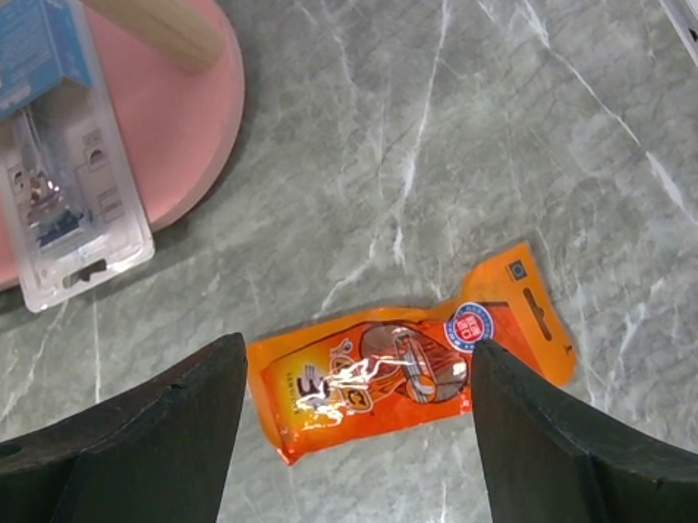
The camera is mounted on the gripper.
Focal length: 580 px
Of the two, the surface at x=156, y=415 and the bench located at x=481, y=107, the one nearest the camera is the surface at x=156, y=415.
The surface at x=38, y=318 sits 0.414 m from the camera.
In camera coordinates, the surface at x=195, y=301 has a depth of 0.372 m.
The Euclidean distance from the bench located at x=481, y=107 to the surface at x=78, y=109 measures 0.251 m.
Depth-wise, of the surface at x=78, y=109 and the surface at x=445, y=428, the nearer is the surface at x=445, y=428.
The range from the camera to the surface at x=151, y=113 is 0.360 m.
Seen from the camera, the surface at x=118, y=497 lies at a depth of 0.079 m.
